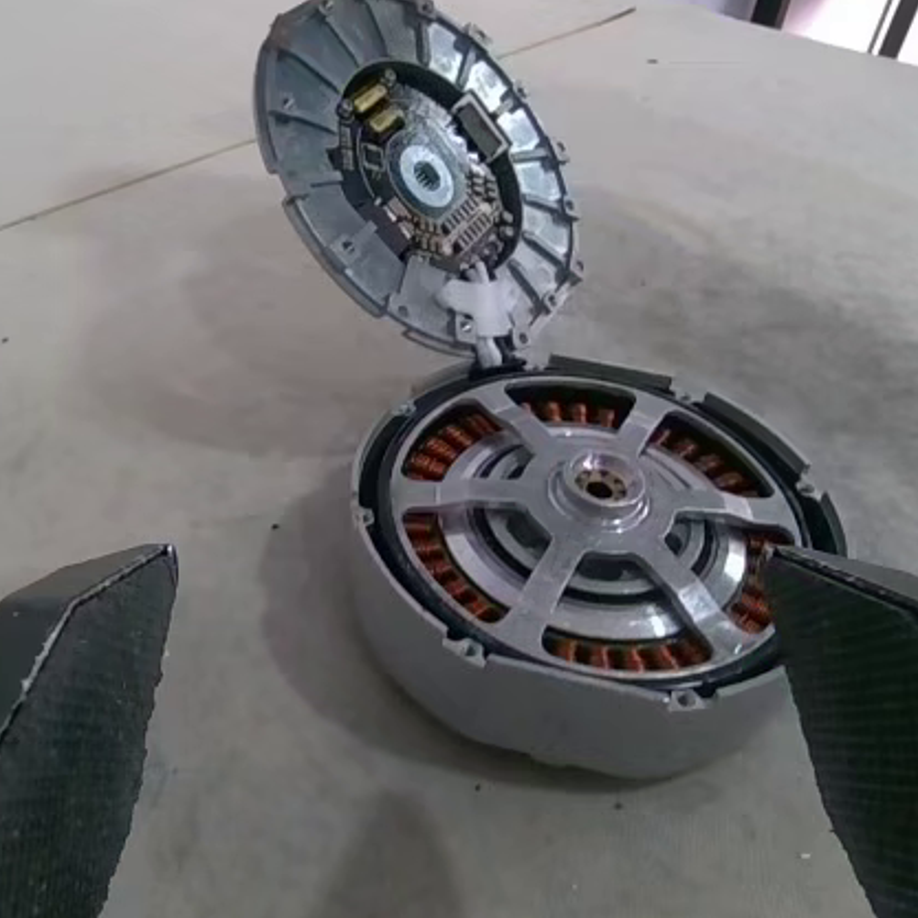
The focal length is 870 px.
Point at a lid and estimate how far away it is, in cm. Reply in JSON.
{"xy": [417, 161], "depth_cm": 20.3}
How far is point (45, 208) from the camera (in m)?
0.296
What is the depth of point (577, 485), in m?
0.169
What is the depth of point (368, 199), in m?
0.192
